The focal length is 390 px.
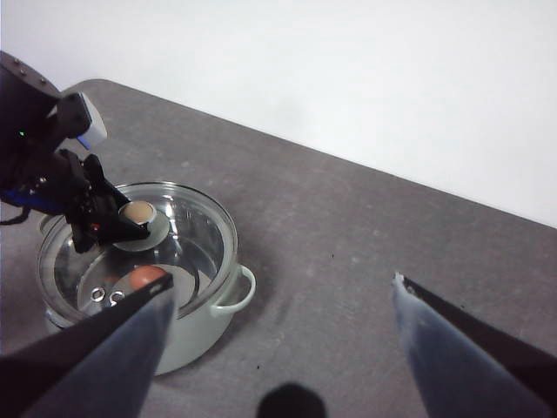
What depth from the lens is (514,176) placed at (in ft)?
2.529

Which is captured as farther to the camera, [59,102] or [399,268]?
[399,268]

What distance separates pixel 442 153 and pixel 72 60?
0.948 metres

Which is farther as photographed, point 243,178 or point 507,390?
point 243,178

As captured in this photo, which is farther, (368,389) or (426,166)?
(426,166)

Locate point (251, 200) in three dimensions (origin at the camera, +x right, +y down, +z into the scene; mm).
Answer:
(-66, -14, 771)

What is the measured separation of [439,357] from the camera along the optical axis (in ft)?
0.325

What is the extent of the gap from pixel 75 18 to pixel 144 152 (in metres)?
0.406

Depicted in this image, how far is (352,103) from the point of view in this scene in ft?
2.648

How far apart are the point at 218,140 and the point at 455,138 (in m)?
0.504

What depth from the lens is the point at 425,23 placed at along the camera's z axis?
2.160 ft

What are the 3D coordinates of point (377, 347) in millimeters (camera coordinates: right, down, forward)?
(135, 205, 580)

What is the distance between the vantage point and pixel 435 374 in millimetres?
101

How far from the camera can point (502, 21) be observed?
2.006 feet

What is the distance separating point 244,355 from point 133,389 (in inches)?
18.84

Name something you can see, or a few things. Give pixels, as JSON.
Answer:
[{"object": "egg", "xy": [144, 277]}]

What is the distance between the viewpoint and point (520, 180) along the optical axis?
2.533ft

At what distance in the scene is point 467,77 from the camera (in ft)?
2.247
